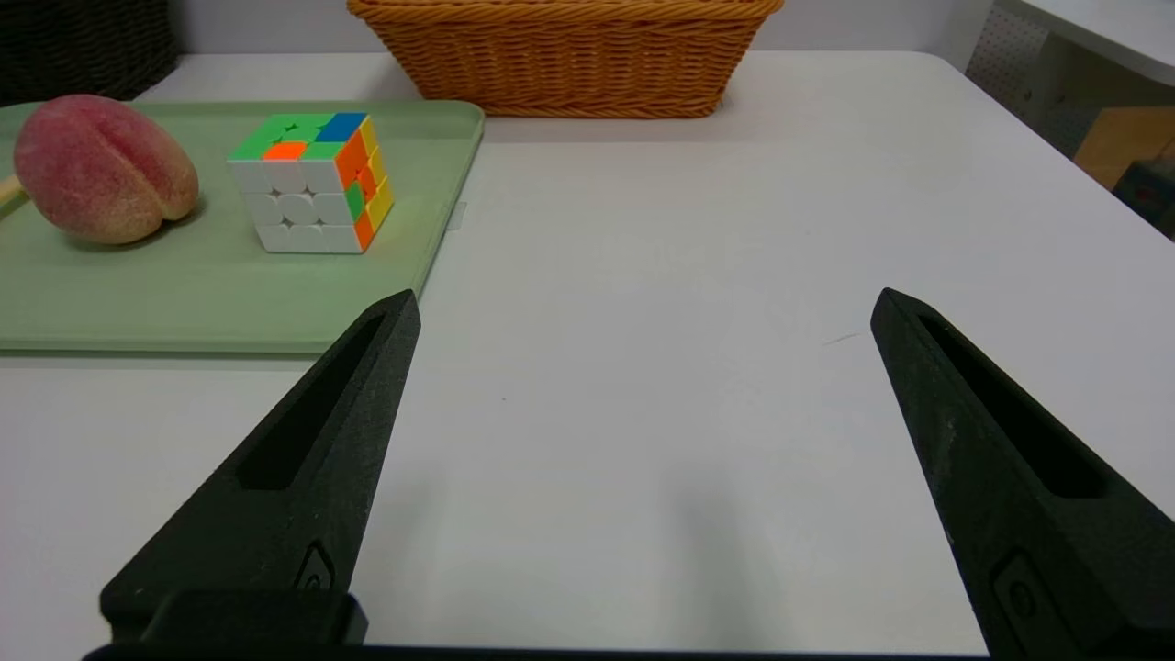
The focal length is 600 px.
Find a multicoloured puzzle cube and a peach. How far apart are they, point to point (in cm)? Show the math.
Multicoloured puzzle cube: pixel (307, 162), depth ≈ 28.4 cm
Peach: pixel (104, 166), depth ≈ 29.4 cm
Offset in the image plane ≈ 10.8 cm
Depth offset = 29.4 − 28.4 = 1.0 cm
Total distance = √(offset in the image plane² + depth offset²) = √(10.8² + 1.0²) = 10.8 cm
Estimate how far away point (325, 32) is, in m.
0.57
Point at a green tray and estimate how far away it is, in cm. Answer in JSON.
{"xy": [185, 292], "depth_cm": 29.9}
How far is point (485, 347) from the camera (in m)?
0.27
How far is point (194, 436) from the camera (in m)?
0.23
